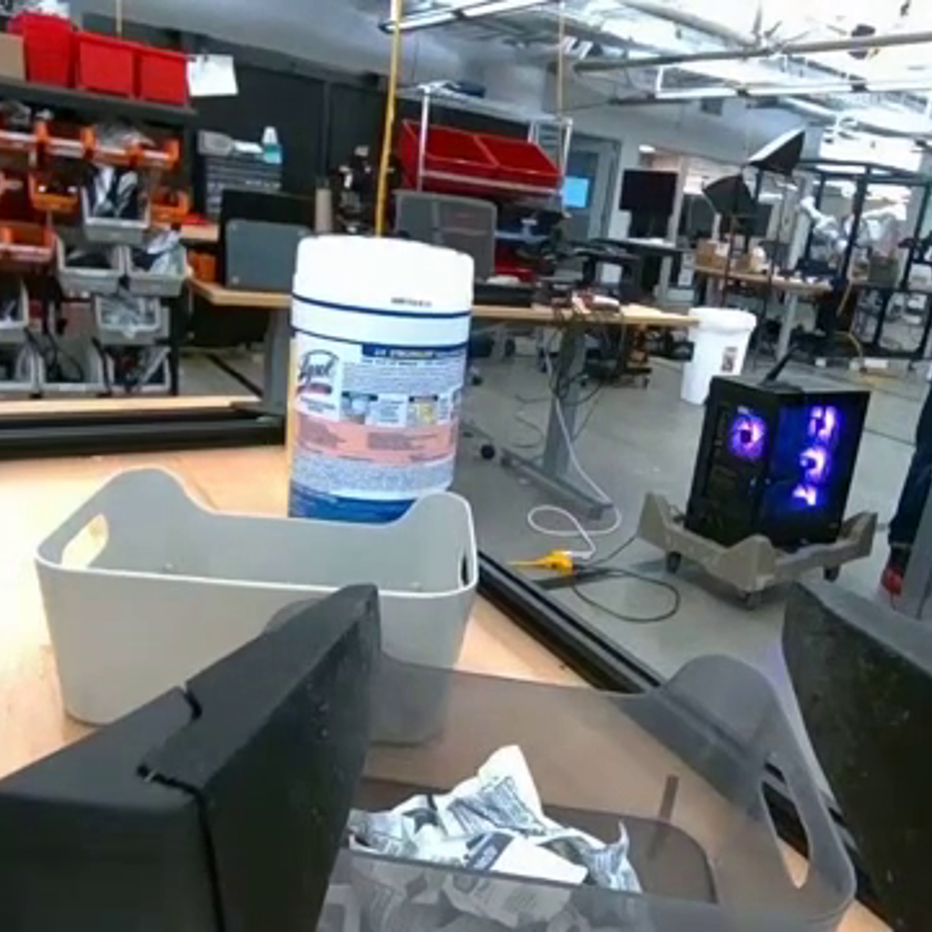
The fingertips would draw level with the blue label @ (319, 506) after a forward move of 37.9 cm.
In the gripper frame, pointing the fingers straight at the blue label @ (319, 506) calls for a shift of 12.0 cm to the left and 14.6 cm down.
